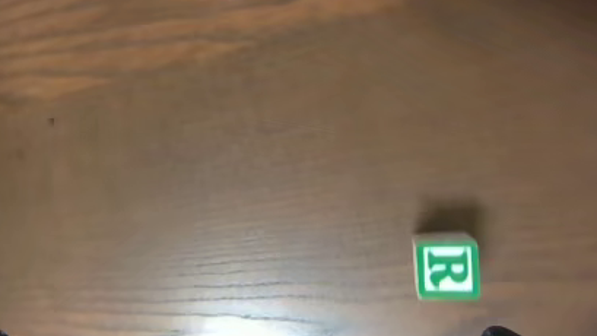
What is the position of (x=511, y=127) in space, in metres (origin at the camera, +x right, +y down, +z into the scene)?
(0.114, -0.021, 0.276)

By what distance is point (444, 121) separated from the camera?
281mm

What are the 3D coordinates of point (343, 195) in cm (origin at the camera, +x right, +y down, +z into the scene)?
(2.6, 1.7, 29.1)

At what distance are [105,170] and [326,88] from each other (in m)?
0.161

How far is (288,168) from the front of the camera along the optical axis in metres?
0.297

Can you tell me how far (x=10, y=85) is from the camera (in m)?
0.333

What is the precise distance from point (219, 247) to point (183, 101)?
3.91 inches

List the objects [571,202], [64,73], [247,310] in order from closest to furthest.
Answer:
[571,202], [247,310], [64,73]

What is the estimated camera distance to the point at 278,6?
0.976 feet

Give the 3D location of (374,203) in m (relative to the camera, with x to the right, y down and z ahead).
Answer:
(0.044, 0.022, 0.288)

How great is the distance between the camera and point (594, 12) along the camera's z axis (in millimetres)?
269

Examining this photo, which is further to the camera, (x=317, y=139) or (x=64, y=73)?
(x=64, y=73)

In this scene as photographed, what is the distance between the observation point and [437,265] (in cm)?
25.3

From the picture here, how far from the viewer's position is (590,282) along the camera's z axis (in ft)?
0.884

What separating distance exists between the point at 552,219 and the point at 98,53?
30.0cm

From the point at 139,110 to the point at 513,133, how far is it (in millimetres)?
229

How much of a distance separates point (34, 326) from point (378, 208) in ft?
0.883

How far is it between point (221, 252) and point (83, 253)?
0.106m

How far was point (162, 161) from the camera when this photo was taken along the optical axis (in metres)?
0.312

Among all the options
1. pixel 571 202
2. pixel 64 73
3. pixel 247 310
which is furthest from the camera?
pixel 64 73

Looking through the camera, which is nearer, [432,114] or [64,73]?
[432,114]

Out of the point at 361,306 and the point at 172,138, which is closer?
the point at 361,306

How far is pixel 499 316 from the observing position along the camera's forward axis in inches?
10.90
